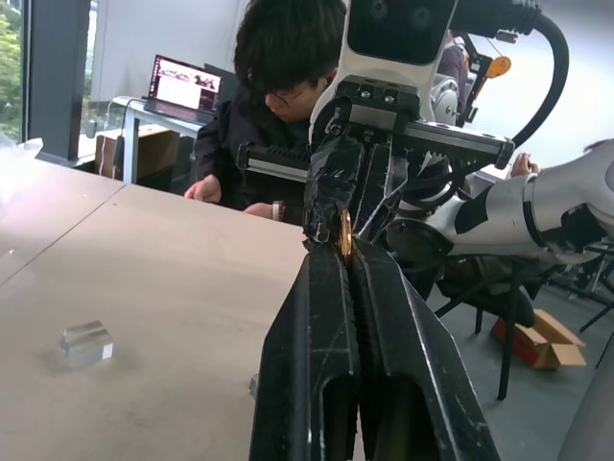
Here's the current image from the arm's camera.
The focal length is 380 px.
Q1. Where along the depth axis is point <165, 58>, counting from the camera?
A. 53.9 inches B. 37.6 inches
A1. A.

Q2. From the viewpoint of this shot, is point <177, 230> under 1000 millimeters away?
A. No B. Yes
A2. B.

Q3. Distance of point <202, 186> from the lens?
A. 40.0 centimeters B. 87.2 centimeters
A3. B.

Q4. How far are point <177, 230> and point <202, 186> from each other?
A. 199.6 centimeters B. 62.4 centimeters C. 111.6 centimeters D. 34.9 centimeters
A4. D.

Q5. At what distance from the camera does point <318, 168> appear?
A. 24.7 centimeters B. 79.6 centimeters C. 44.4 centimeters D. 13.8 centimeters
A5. D.

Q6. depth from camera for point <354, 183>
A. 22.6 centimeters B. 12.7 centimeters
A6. B.

